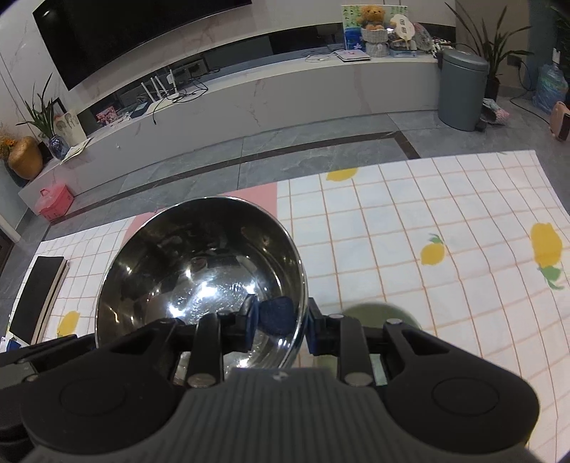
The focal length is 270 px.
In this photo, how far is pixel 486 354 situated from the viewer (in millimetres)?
205

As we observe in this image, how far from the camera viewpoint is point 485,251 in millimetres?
275

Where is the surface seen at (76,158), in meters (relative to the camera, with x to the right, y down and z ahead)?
(-1.334, -0.534, 1.306)

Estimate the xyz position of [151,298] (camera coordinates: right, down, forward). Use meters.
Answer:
(-0.082, 0.037, 0.153)

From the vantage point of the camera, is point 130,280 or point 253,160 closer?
point 130,280

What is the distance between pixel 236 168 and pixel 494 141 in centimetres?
133.9

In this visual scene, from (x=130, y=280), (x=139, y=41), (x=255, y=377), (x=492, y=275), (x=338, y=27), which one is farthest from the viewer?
(x=338, y=27)

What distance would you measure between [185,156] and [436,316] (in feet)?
4.751

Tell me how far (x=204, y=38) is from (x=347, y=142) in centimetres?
97.0

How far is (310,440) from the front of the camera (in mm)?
38

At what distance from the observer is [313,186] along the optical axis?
0.410 meters

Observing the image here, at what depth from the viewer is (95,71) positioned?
1.026 metres

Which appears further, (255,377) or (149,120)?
(149,120)

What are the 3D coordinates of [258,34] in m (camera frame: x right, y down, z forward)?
(-0.120, -1.111, 1.125)

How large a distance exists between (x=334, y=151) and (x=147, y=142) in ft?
3.374

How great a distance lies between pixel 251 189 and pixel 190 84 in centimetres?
123.3

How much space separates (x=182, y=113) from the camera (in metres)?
1.213

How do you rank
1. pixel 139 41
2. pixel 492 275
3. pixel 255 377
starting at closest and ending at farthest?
pixel 255 377, pixel 492 275, pixel 139 41

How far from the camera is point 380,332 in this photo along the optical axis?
89 mm

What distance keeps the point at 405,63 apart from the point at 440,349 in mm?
1443

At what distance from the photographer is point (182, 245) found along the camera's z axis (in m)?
0.162

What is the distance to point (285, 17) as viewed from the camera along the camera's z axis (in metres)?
1.047

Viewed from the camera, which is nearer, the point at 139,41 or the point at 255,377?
the point at 255,377
